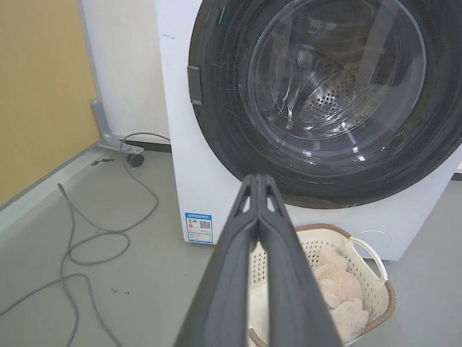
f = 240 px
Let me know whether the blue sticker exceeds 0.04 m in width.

yes

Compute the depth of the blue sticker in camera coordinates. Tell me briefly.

It's about 0.613 m away.

